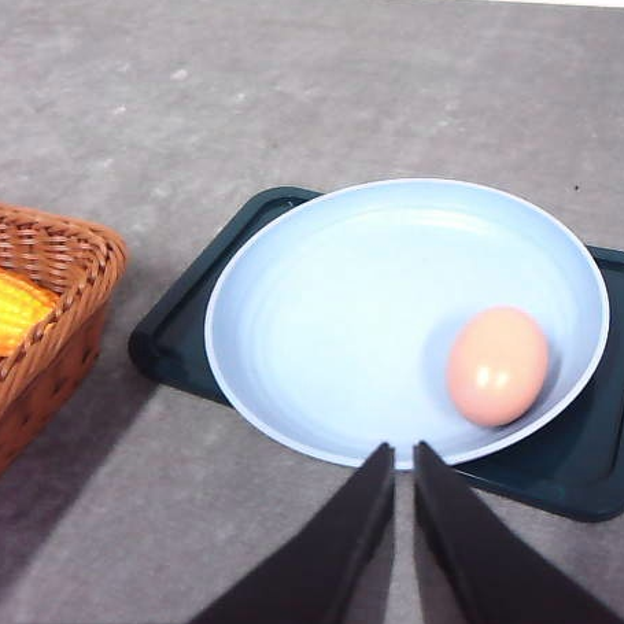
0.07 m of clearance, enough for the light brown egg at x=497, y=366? Yes.
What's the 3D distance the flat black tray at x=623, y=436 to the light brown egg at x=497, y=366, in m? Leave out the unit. 0.066
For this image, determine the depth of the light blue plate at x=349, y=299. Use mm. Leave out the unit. 344
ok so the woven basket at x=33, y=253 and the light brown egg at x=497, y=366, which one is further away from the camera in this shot woven basket
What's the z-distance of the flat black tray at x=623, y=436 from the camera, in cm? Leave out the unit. 27.5
